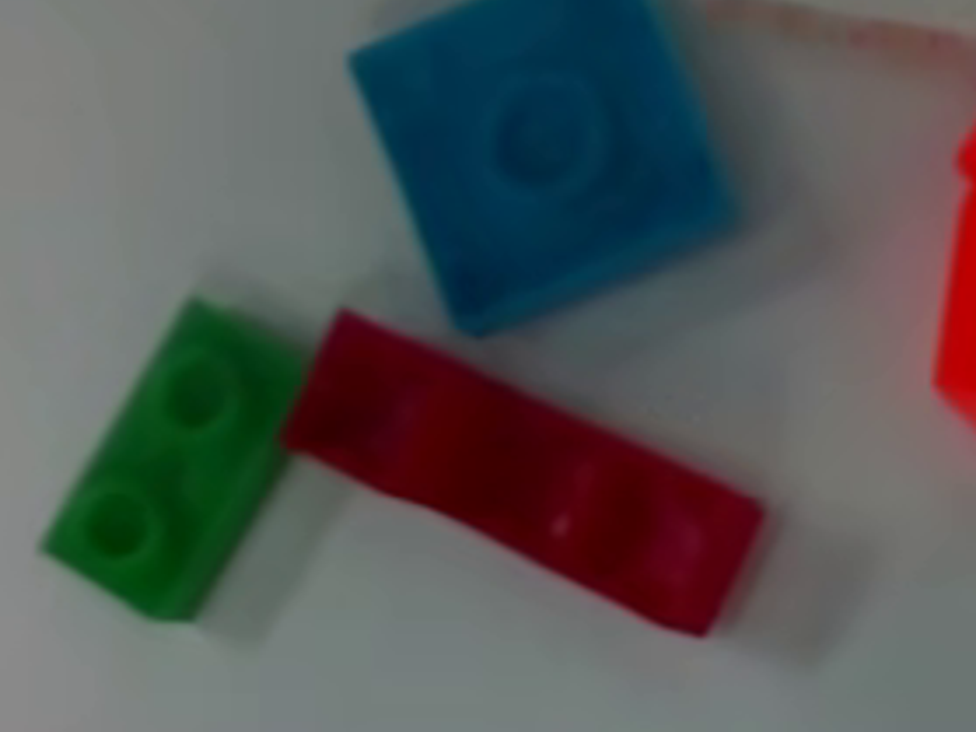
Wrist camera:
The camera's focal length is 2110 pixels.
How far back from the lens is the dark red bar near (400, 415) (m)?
roughly 0.219m
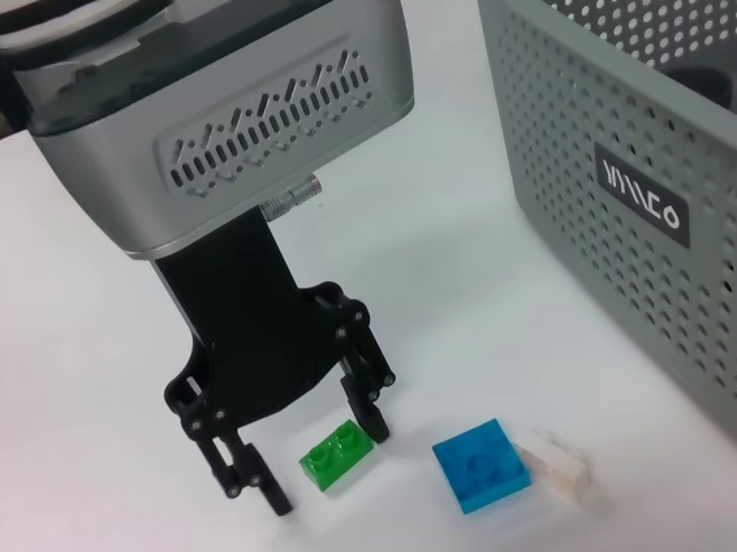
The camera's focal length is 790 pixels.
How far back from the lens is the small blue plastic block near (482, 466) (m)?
roughly 0.334m
